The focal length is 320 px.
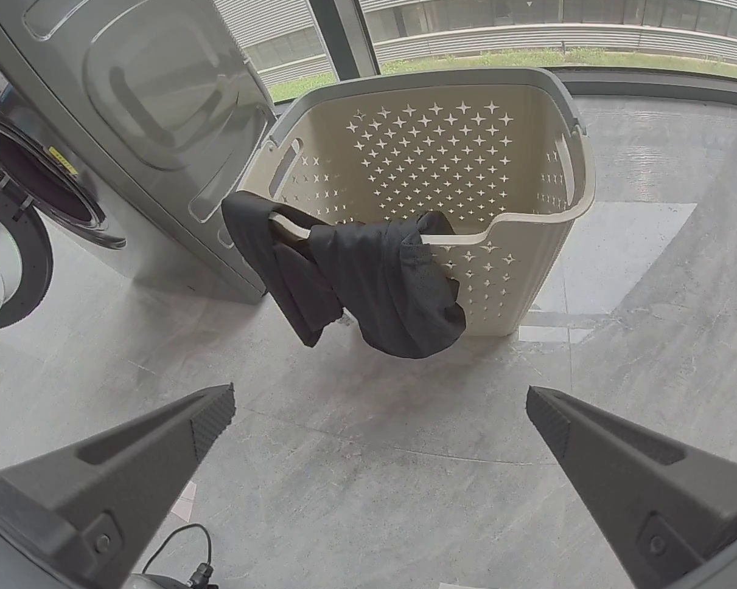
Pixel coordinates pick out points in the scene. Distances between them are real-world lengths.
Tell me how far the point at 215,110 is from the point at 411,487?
71.7 cm

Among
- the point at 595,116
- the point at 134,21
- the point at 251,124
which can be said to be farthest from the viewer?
the point at 595,116

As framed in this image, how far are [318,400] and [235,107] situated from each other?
1.892ft

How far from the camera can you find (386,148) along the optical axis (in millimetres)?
488

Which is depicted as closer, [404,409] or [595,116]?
[404,409]

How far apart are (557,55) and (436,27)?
380 mm

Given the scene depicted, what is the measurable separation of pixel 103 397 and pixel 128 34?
0.893 metres

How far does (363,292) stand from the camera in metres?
0.336

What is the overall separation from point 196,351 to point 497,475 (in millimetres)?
665

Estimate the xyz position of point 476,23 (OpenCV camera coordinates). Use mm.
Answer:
(306, -736, 641)

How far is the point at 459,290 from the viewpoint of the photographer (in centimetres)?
38.1

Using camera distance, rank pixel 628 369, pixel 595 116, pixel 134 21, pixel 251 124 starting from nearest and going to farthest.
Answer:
pixel 134 21, pixel 628 369, pixel 251 124, pixel 595 116

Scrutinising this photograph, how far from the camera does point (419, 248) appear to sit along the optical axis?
262 mm

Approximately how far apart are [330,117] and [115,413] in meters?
0.893

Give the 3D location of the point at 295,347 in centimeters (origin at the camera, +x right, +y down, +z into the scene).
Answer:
(-14.6, 10.9, 63.8)

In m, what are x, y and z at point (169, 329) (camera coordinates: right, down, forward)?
(-0.518, 0.108, 0.759)

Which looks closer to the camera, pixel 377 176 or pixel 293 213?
pixel 293 213

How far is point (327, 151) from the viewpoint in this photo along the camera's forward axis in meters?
0.486

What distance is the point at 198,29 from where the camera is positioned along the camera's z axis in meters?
0.380

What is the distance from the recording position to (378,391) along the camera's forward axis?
55.5cm

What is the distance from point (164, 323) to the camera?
772 millimetres

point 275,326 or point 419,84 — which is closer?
point 419,84

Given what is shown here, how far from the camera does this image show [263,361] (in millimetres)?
644
